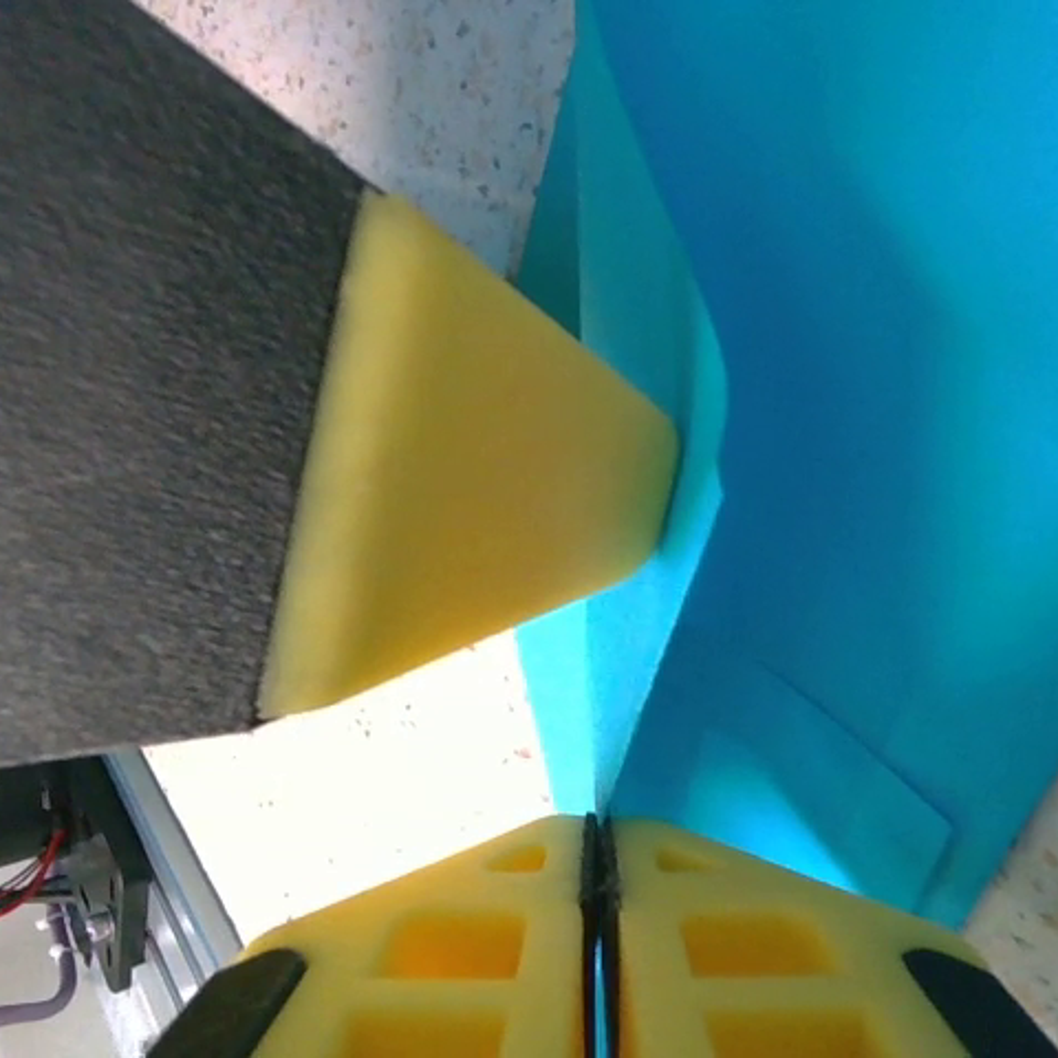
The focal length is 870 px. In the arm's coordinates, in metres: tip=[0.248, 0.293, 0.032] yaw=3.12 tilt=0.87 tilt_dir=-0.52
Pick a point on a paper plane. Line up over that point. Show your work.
Paper plane: pixel (937, 331)
Where the gripper would land: (738, 797)
Error right in the picture: about 0.025 m
Error up in the picture: about 0.055 m
Picture right, in the arm's axes = (cos(yaw), sin(yaw)) = (cos(3.12), sin(3.12)) = (-1.000, 0.022)
Picture up, in the arm's axes = (-sin(yaw), cos(yaw)) = (-0.022, -1.000)
Move = error right * picture right + error up * picture up = 0.025 * (-1.000, 0.022) + 0.055 * (-0.022, -1.000) = (-0.026, -0.054) m
Goal = tip + move = (0.248, 0.293) + (-0.026, -0.054) = (0.222, 0.239) m
Distance to move = sqrt((-0.026)^2 + (-0.054)^2) = 0.060 m
Lined up before the move (within 0.02 m)? 0.060 >= 0.02, so no
